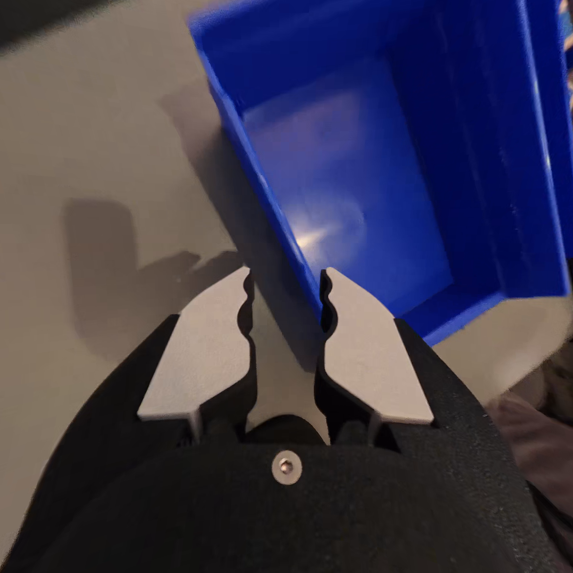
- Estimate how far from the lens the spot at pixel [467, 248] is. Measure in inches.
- Maybe 11.3 in.
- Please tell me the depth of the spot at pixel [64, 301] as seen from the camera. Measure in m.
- Maybe 0.224 m.
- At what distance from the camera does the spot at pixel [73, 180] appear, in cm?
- Somewhere near 21.1 cm.
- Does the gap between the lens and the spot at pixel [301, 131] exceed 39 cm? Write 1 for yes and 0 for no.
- 0
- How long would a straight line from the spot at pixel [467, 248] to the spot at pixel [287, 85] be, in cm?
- I'd say 25.0 cm.
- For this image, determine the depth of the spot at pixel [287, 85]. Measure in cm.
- Its depth is about 22.6 cm.
